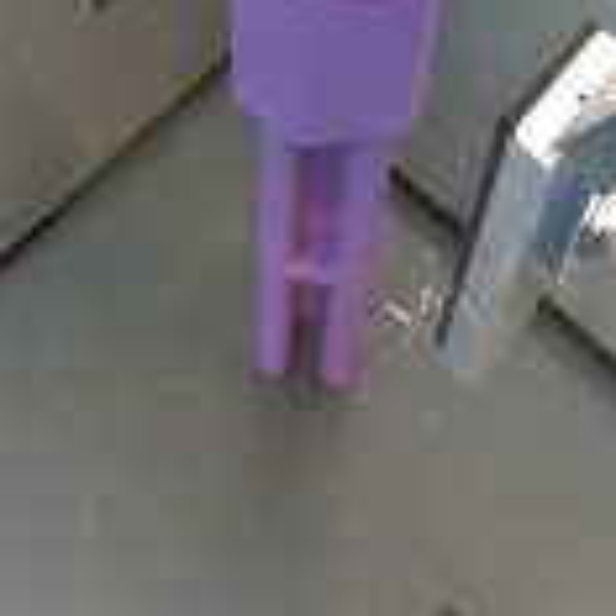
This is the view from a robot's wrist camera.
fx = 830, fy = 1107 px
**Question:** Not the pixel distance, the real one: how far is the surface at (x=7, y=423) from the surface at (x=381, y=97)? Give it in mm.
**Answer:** 178

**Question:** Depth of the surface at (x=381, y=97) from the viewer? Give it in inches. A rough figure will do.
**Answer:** 9

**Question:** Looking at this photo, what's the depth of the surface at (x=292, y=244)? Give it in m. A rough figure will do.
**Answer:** 0.28

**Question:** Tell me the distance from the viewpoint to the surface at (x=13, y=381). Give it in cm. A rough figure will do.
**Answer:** 32

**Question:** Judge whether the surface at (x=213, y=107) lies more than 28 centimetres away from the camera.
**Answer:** Yes.

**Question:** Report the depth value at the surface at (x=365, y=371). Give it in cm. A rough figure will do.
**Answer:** 34

